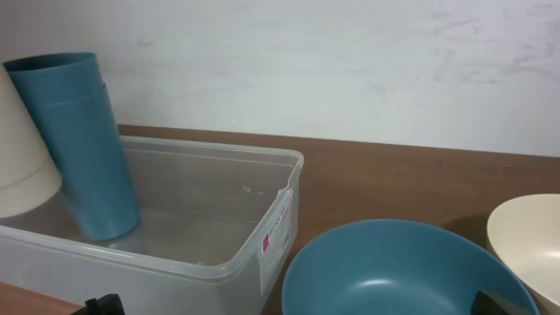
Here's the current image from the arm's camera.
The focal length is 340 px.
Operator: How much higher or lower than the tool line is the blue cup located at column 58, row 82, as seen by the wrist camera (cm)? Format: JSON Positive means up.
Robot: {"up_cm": 3.1}
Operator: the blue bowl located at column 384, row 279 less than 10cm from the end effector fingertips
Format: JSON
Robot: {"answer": false}
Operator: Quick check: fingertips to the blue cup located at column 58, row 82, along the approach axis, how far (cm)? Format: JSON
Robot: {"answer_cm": 24.1}
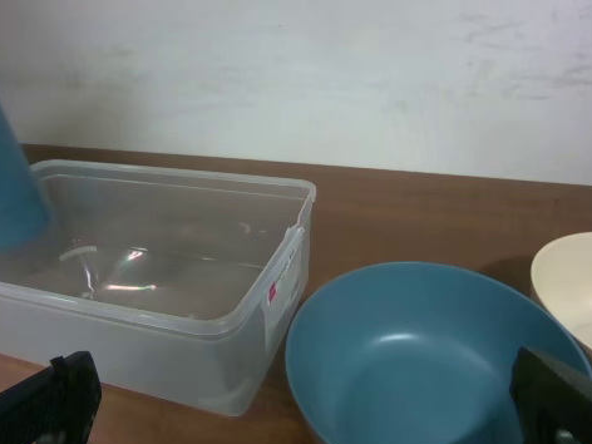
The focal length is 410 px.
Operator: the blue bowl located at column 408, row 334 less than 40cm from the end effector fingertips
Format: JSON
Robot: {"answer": true}
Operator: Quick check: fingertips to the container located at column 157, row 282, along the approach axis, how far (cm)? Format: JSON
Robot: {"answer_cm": 27.2}
